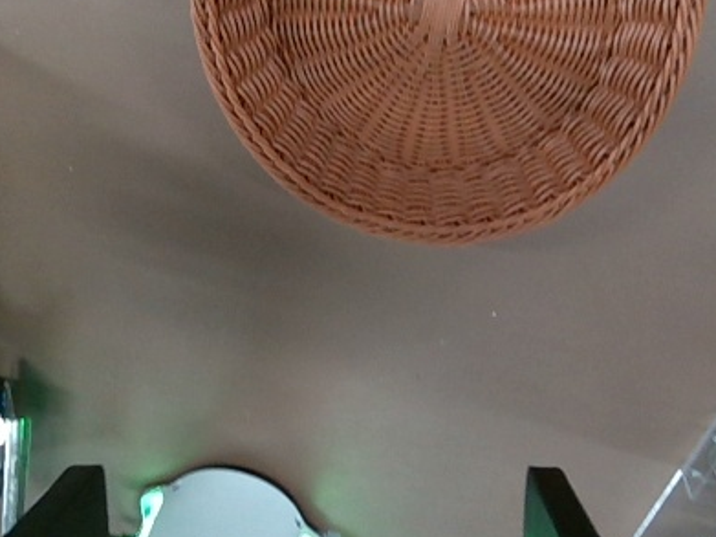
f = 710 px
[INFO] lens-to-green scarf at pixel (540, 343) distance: Green scarf not found.
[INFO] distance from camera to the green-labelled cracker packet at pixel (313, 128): Green-labelled cracker packet not found.
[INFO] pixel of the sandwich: No sandwich in view.
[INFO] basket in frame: True.
